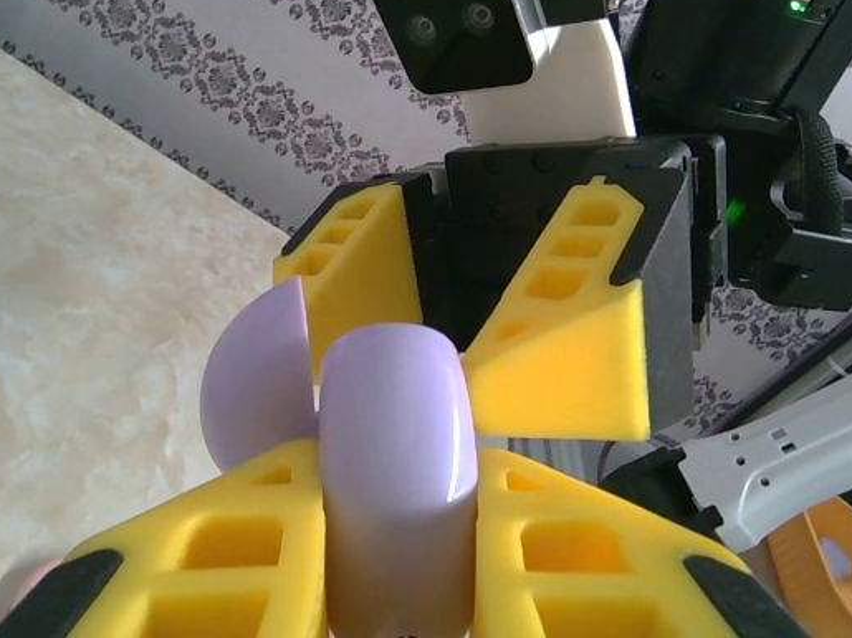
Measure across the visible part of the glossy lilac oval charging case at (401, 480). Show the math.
Actual span ≈ 1.8 cm
Edges: (323, 480), (475, 480)
Span in the image = 475 - 323 = 152 px
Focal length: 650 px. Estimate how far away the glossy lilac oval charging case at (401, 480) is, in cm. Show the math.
Distance from the camera = focal length * actual span / span in the image = 650 * 1.8 / 152 = 7.7 cm
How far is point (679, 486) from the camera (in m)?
0.436
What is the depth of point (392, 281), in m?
0.184
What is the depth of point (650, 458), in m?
0.463
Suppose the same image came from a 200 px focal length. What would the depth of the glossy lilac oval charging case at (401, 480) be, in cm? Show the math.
Distance from the camera = focal length * actual span / span in the image = 200 * 1.8 / 152 = 2.4 cm
